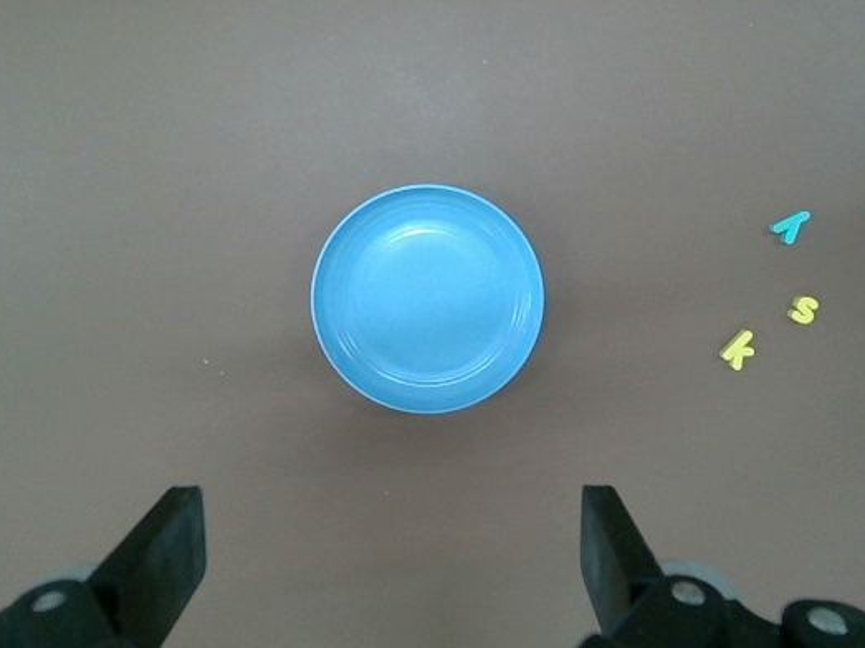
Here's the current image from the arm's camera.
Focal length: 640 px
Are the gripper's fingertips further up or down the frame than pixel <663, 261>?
Down.
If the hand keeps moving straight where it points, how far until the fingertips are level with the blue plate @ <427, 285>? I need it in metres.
0.397 m.
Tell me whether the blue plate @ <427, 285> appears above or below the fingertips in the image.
Above.
